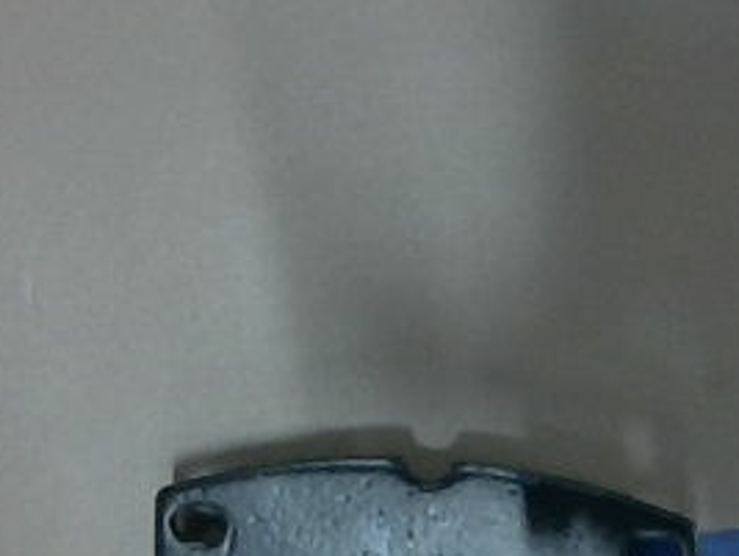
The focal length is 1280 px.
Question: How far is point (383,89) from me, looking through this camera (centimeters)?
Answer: 21 centimeters

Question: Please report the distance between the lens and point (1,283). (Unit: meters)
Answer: 0.23 meters

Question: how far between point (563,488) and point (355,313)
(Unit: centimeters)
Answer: 5 centimeters

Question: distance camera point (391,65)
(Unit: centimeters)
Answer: 21 centimeters

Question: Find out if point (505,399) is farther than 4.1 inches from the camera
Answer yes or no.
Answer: yes

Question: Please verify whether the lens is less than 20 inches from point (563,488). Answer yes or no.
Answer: yes

